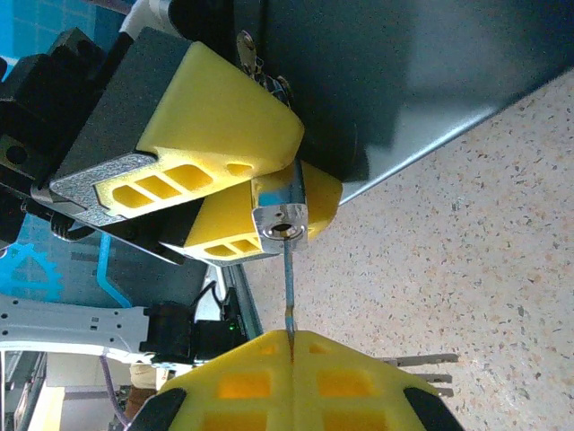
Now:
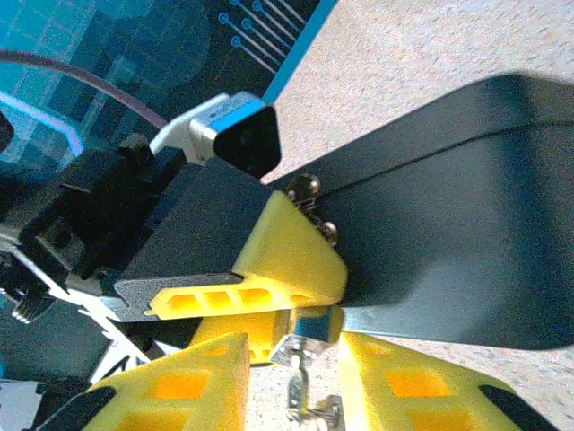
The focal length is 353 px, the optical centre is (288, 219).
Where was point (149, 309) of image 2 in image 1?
[107, 209]
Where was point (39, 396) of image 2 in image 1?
[147, 317]
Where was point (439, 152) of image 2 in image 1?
out of view
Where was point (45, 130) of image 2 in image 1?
hidden
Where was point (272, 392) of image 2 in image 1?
[326, 294]
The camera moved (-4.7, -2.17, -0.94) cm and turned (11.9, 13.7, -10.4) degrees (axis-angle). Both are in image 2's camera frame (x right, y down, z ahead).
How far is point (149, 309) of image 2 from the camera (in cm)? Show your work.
In image 1: (107, 209)
Lens distortion: small
With the camera's turn undone = (107, 209) rotated by (-11.9, -13.7, 10.4) degrees = (-20, 240)
Disparity in x = -20 − 149 = -169 px
Pixels from centre = -20 − 288 = -308 px
Depth = (focal length × move right − pixels from centre × move ahead) / disparity = (353 × (-4.7) − (-308) × (-0.94)) / (-169) = (-1659.1 − 289.52) / (-169) = -1948.62 / (-169) = 11.5 cm
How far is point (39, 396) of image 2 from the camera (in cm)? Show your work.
In image 1: (147, 317)
Lens distortion: small
With the camera's turn undone = (147, 317) rotated by (-11.9, -13.7, 10.4) degrees = (-10, 381)
Disparity in x = -10 − 39 = -49 px
Pixels from centre = -10 − 288 = -298 px
Depth = (focal length × move right − pixels from centre × move ahead) / disparity = (353 × (-4.7) − (-298) × (-0.94)) / (-49) = (-1659.1 − 280.12) / (-49) = -1939.22 / (-49) = 39.6 cm
